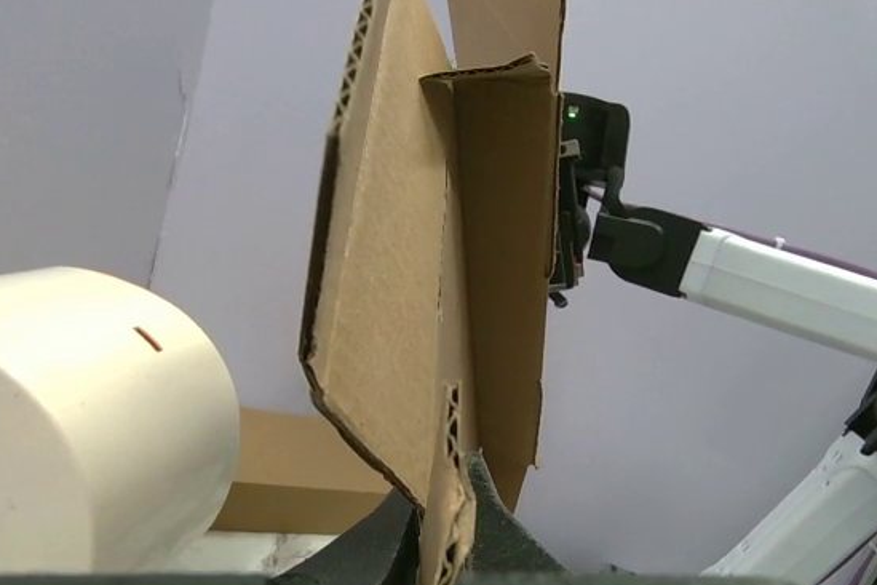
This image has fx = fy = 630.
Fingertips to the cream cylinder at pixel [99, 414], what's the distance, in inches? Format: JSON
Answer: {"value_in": 11.0}
